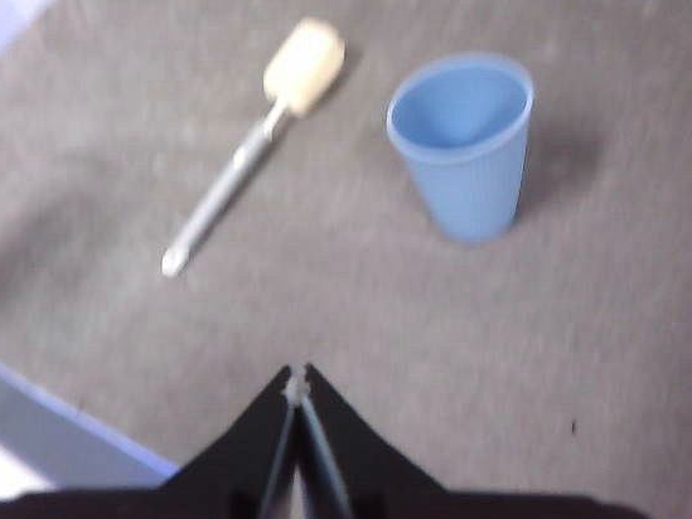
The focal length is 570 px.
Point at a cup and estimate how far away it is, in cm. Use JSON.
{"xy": [458, 117], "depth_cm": 37.5}
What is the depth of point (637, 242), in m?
0.36
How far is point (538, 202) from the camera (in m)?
0.41
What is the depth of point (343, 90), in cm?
53.9
